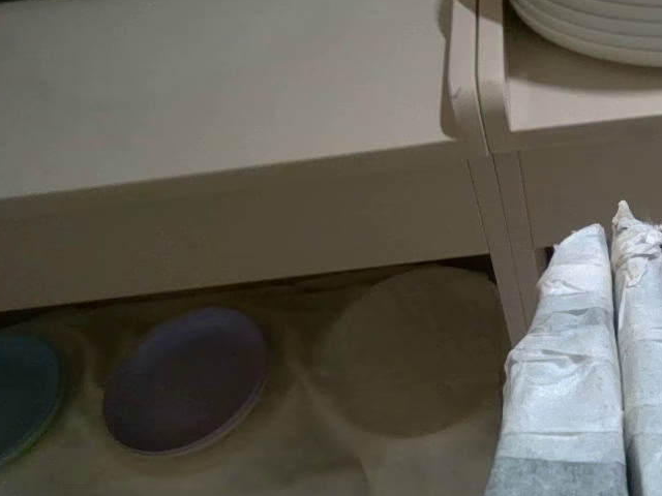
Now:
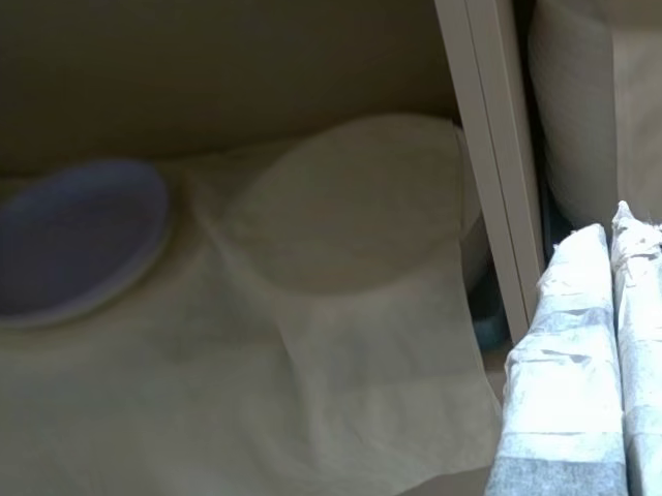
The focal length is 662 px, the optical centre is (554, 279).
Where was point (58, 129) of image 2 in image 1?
hidden
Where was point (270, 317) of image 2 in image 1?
[352, 450]
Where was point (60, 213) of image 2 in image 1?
[175, 352]
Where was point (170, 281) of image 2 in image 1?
[270, 417]
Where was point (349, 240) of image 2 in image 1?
[411, 385]
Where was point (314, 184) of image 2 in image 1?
[379, 331]
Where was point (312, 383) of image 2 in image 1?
out of view
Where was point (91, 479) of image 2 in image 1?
out of view
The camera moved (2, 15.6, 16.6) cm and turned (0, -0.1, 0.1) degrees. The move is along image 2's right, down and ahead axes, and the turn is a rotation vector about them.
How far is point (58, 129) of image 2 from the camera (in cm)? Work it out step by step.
Match in image 1: hidden, so can't triangulate
Depth: about 72.3 cm
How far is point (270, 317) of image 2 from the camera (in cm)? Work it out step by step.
Match in image 1: (352, 450)
Lens distortion: small
Without the rotation = (352, 450) rotated by (0, 0.1, -0.1) degrees = (354, 450)
Disparity in y = 450 - 317 = 133 px
Pixels from centre = 450 - 279 = 171 px
Depth = (focal length * move down - pixels from centre * move ahead) / disparity = (662 * 15.6 - 171 * 16.6) / 133 = (10327.2 - 2838.6) / 133 = 7488.6 / 133 = 56.3 cm
